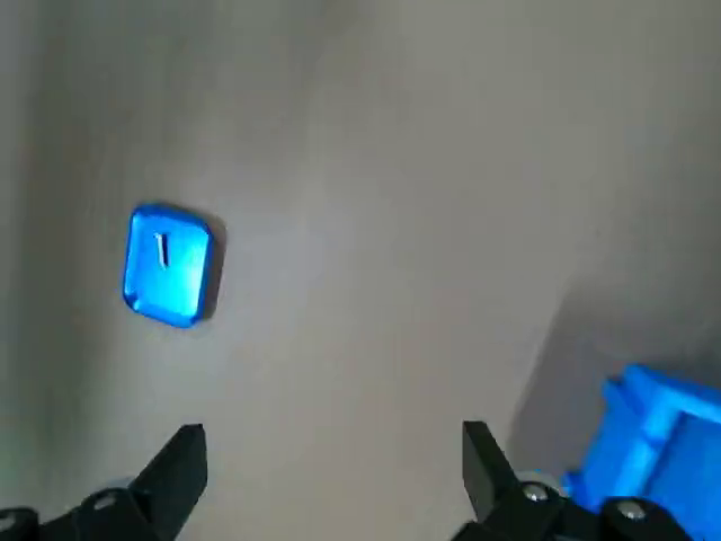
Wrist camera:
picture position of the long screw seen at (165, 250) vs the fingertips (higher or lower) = higher
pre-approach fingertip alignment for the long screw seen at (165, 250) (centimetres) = left 17.9, up 4.5
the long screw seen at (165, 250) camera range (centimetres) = 41.2
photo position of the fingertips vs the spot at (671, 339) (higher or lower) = lower
